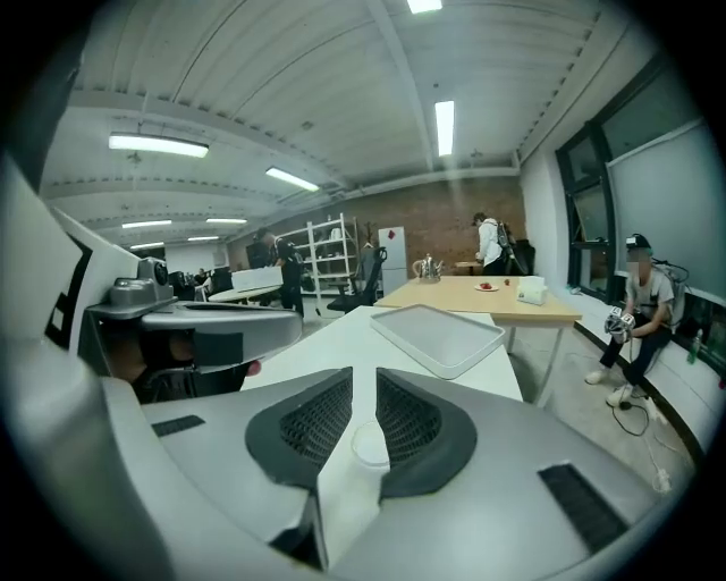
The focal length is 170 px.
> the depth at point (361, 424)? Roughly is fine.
24cm.
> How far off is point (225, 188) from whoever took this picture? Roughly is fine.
283cm.
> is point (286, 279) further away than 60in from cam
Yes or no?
Yes.
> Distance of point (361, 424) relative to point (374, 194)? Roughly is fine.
434cm.
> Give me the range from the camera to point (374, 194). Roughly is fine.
382cm.
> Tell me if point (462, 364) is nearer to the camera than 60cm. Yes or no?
Yes.
